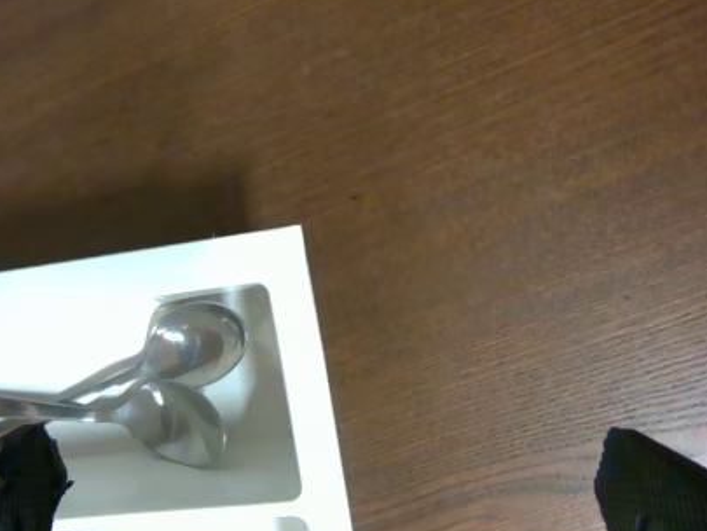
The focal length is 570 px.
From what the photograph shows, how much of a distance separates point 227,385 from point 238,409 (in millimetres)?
14

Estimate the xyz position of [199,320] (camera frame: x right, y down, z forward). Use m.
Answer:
(-0.073, 0.026, 0.268)

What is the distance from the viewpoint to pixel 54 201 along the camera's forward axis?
290 mm

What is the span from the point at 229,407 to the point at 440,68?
0.195 metres

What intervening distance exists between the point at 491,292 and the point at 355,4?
154mm

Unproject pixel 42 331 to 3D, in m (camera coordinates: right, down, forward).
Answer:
(-0.165, 0.035, 0.292)

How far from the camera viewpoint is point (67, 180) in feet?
0.946

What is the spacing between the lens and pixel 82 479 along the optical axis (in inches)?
11.24

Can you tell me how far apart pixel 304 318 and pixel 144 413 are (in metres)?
0.112

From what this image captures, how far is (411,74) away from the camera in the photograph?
27.0 centimetres

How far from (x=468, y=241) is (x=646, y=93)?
0.105 meters

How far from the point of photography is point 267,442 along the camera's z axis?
27.4cm

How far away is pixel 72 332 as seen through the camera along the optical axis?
11.44 inches

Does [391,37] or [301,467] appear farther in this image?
[391,37]

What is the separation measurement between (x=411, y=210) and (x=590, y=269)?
0.289ft

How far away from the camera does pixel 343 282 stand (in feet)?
0.921

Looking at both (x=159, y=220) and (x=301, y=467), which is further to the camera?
(x=159, y=220)

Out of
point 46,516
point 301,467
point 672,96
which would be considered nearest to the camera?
point 46,516

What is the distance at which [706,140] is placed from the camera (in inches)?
10.32

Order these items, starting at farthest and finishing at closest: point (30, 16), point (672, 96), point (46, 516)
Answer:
1. point (30, 16)
2. point (672, 96)
3. point (46, 516)

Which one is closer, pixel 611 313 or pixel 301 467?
pixel 301 467

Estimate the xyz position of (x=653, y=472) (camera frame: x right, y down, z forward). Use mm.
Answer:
(42, 29, 83)

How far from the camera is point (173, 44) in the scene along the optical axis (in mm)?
278
